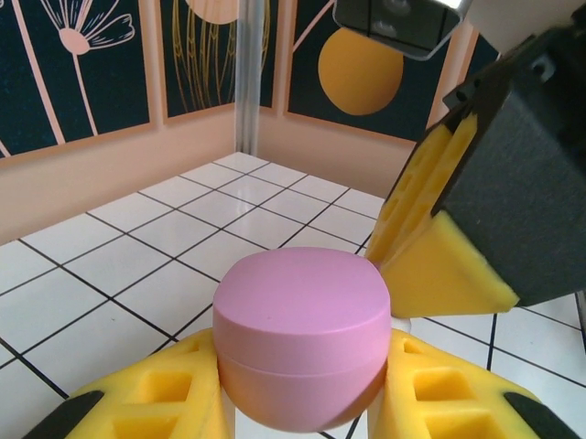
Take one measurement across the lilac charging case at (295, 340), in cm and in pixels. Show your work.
True size ≈ 3.5 cm
Opposite edges: (214, 340), (389, 340)
Size in the image = 389 - 214 = 175 px
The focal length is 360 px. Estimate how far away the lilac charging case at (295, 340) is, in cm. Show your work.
Depth = focal length × true size / size in the image = 360 × 3.5 / 175 = 7.2 cm
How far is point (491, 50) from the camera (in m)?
0.602
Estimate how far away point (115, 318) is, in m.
0.397
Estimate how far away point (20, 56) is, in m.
0.446
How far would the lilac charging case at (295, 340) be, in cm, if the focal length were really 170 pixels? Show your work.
Depth = focal length × true size / size in the image = 170 × 3.5 / 175 = 3.4 cm
